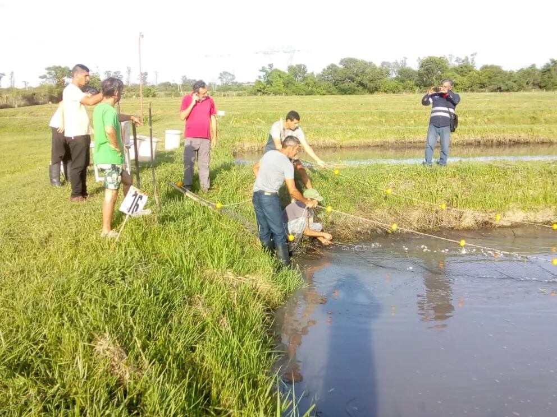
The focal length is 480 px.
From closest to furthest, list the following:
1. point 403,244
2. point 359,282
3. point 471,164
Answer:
point 359,282 → point 403,244 → point 471,164

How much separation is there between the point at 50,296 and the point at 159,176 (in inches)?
215

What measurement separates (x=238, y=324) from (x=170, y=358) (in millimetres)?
1040

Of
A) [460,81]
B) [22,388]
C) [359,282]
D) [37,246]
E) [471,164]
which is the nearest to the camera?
[22,388]

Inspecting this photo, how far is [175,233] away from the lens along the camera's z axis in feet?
20.2

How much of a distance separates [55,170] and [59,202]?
1655 millimetres

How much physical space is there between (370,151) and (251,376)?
54.9 feet

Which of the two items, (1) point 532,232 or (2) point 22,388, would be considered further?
(1) point 532,232

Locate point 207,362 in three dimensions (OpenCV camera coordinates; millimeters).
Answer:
(-571, 1244, 3873)

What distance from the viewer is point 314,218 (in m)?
8.74

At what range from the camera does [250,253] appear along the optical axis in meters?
6.55

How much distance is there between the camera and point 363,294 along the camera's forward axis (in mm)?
6289

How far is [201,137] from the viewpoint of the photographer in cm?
854

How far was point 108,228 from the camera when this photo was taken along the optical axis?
5793 millimetres

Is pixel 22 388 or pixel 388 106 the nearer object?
pixel 22 388

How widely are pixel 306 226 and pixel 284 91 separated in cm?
6827

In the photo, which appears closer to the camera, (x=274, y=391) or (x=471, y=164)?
(x=274, y=391)

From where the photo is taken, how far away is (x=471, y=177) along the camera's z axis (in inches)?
393

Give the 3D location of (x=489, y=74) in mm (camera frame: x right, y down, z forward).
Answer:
(31761, -20258, 72562)

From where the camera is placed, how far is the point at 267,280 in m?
5.90

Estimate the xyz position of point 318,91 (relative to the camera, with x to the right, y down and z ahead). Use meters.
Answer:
(6.08, -17.83, 73.00)

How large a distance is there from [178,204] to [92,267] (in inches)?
107

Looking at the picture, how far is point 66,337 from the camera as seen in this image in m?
3.60
